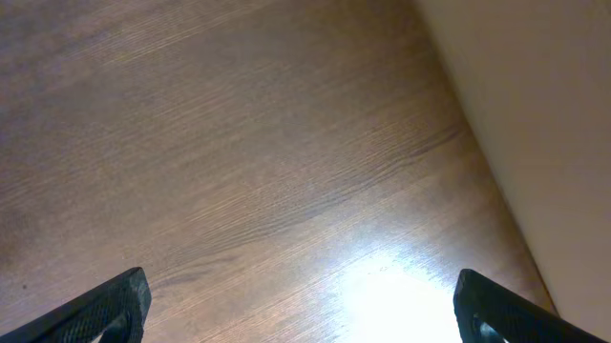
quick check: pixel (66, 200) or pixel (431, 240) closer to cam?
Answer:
pixel (66, 200)
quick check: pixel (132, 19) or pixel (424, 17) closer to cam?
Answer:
pixel (132, 19)
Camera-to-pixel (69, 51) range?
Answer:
364 millimeters
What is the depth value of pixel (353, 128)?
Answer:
415 millimeters
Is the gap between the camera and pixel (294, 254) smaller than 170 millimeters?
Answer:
no
